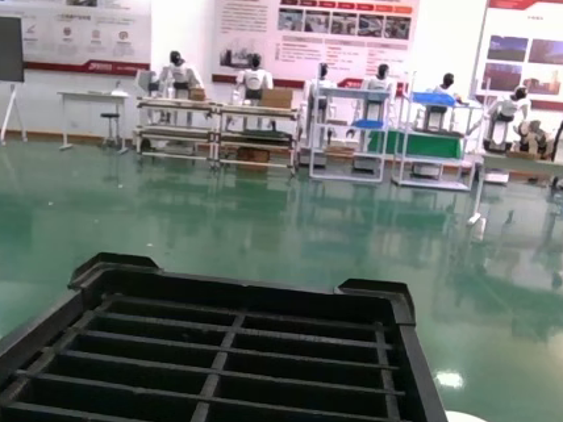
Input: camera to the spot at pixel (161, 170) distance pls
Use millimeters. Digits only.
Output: 5394
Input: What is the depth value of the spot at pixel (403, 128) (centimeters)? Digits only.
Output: 548.2
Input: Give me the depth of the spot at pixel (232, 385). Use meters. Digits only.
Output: 0.402
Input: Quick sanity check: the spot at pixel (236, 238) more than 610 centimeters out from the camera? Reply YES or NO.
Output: NO
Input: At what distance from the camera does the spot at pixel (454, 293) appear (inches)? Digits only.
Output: 114.6
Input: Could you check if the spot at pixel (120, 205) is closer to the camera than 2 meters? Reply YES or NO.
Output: NO
